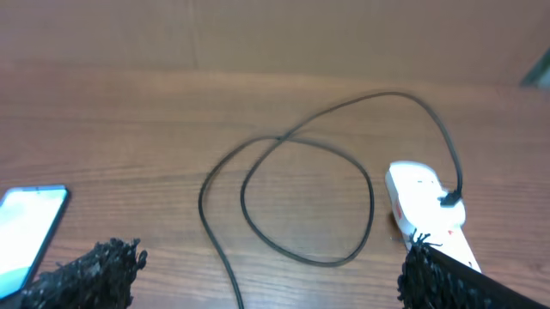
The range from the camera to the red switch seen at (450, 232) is 31.9 cm.
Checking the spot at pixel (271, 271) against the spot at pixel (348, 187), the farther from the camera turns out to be the spot at pixel (348, 187).
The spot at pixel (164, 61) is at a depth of 56.7 cm.
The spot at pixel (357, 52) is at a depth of 53.8 cm.
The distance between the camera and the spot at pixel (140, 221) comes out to 34.3 cm.
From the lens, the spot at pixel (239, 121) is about 46.9 cm away.
